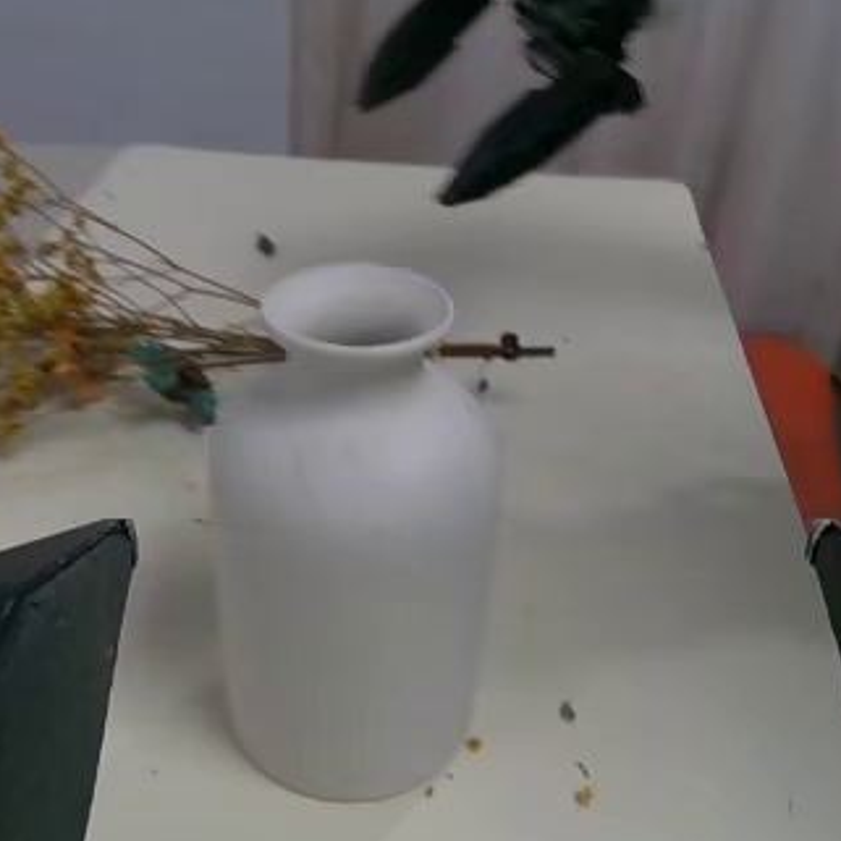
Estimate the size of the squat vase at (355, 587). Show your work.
Actual span ~ 14.4 cm
Endpoints: (355, 263), (355, 800)
Span in pixels = 800 - 263 = 537 px
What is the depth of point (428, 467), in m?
0.241
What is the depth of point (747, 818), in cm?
28.7
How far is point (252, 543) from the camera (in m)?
0.247
